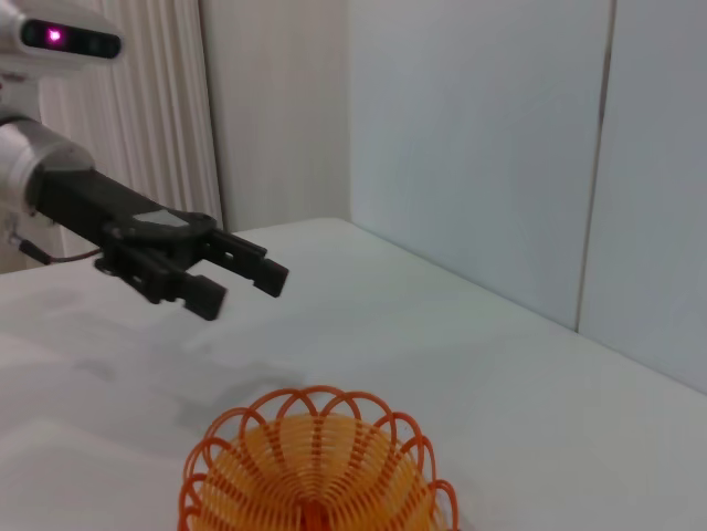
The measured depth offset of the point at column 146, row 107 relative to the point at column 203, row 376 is 1142 millimeters.
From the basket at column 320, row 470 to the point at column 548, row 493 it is 124 millimeters.
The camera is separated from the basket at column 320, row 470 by 372 millimeters.
